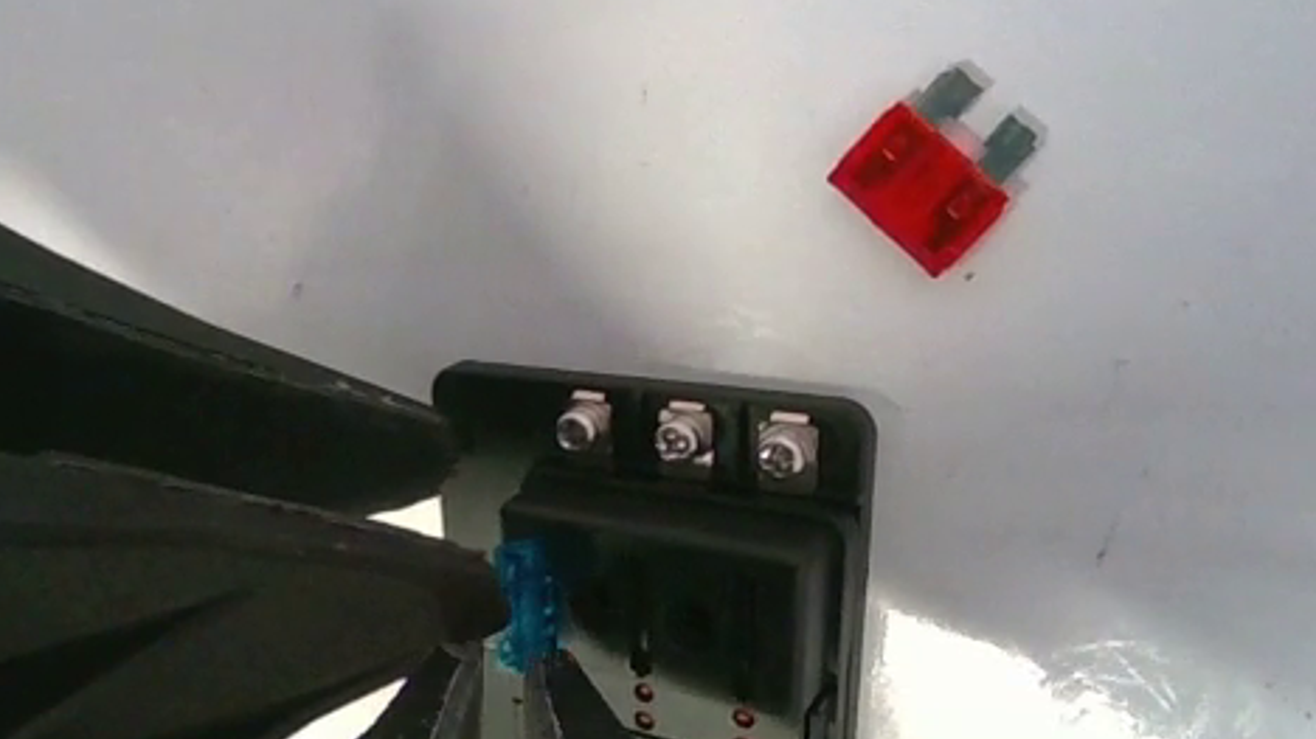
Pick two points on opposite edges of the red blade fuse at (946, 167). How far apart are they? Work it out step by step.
Actual span ≈ 1.9 cm
Endpoints: (885, 110), (998, 216)
Apparent span = sqrt((998 - 885)^2 + (216 - 110)^2) = 155 px
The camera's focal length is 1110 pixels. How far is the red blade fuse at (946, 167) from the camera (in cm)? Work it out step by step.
Distance = focal length * actual span / apparent span = 1110 * 1.9 / 155 = 13.6 cm
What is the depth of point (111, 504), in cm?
11.2
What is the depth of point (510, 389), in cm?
16.9
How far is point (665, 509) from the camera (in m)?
0.150
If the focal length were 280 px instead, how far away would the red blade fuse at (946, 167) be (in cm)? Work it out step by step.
Distance = focal length * actual span / apparent span = 280 * 1.9 / 155 = 3.4 cm
